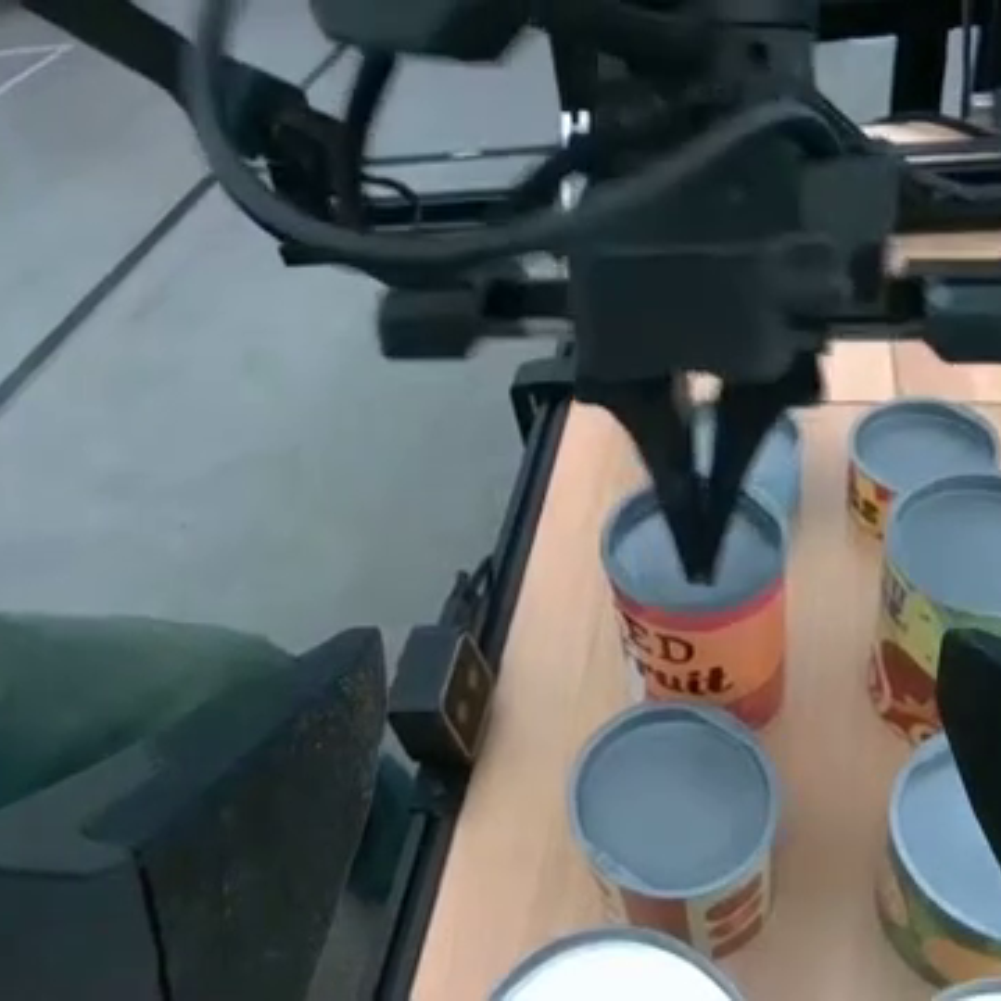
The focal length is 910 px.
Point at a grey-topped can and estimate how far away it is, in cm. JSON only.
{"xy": [674, 779], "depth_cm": 28.6}
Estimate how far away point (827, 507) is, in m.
0.474
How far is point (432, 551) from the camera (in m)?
1.634
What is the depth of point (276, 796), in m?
0.075
